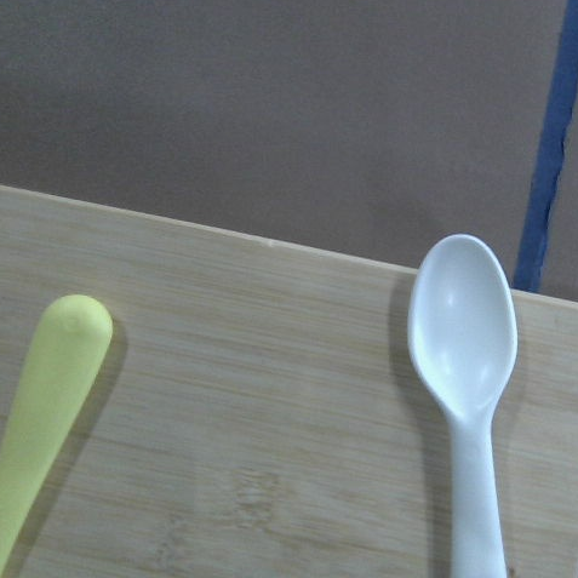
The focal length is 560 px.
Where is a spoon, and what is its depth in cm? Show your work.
Pixel: (70, 341)
Endpoints: (6, 425), (60, 448)
Size in pixels = sqrt((60 - 6)^2 + (448 - 425)^2) = 59 px
True size: about 1.8 cm
Depth = focal length * true size / size in pixels = 560 * 1.8 / 59 = 17.1 cm
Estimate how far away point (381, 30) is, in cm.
20.3
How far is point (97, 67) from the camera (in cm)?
20.3
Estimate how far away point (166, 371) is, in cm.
18.0
